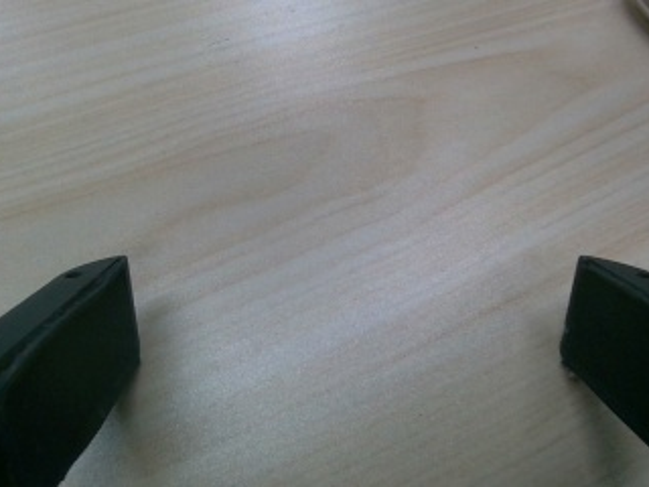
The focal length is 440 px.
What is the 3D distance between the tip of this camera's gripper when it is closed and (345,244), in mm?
18

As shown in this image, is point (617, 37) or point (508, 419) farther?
point (617, 37)

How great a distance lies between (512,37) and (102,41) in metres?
0.15

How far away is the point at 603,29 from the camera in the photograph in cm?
17.5

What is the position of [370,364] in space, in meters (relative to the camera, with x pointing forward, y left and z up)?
(0.115, -0.012, -0.031)

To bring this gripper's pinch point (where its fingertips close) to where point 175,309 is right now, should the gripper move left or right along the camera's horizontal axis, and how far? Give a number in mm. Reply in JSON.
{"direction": "left", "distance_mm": 46}

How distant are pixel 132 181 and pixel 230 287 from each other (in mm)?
48

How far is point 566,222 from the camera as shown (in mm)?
138

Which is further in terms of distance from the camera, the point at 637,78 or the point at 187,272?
the point at 637,78

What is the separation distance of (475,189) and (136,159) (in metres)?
0.11

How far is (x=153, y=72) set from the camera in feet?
0.50

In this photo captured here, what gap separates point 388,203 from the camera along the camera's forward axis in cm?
13.6

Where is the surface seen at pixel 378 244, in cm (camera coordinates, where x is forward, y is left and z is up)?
(13.0, -1.6, 0.0)

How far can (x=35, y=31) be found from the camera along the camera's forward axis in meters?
0.16

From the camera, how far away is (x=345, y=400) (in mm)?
111

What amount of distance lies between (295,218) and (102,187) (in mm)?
61

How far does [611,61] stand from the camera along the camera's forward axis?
6.62 inches

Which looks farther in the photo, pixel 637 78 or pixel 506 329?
pixel 637 78

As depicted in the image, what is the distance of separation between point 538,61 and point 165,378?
0.17 meters

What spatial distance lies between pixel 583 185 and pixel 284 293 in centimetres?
10.1

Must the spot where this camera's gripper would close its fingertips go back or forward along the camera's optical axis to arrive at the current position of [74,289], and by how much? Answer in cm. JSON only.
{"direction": "back", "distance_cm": 4.0}

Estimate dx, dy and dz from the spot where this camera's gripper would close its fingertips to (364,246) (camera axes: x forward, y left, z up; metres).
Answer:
(0.017, -0.007, 0.006)

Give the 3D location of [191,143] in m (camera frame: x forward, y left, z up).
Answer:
(0.142, 0.044, 0.033)

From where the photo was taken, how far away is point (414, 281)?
12.6cm

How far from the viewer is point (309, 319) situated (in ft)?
0.39
